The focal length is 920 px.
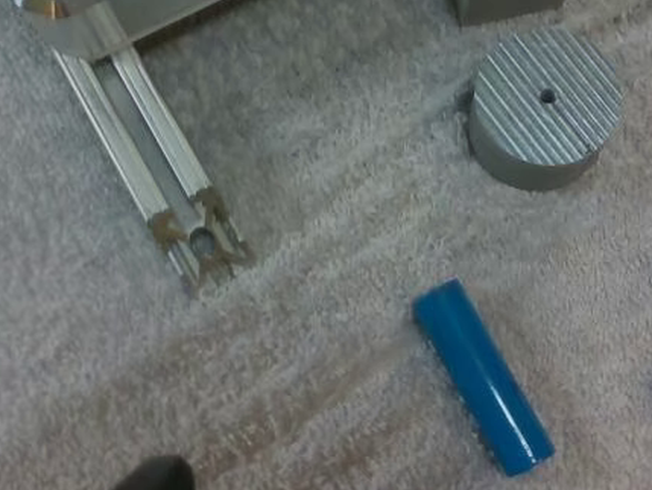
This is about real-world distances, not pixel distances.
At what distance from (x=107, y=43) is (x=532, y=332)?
0.172 m

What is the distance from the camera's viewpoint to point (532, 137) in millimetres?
301

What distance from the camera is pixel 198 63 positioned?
34.2 cm

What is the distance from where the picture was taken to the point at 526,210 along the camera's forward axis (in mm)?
323

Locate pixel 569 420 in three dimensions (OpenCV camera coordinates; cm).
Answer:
(8.1, 5.9, 30.6)

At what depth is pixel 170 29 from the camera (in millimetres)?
346

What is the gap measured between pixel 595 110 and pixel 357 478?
0.474ft

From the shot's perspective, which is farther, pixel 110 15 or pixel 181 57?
pixel 181 57

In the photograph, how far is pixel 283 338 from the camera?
0.317 meters

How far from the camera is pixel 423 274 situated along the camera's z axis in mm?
320

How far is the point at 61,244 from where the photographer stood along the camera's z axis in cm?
32.9

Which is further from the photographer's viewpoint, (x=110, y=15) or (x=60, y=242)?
(x=60, y=242)

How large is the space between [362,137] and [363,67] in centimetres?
2.7

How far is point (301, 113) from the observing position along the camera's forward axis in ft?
1.102

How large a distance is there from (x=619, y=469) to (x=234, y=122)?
179 millimetres

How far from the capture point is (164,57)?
34.3 cm

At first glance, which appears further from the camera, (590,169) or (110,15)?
(590,169)

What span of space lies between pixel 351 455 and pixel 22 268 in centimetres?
12.9

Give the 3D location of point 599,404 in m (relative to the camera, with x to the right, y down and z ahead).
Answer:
(0.092, 0.054, 0.307)

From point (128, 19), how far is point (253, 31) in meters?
0.054

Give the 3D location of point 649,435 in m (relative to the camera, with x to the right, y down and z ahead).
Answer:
(0.108, 0.064, 0.303)
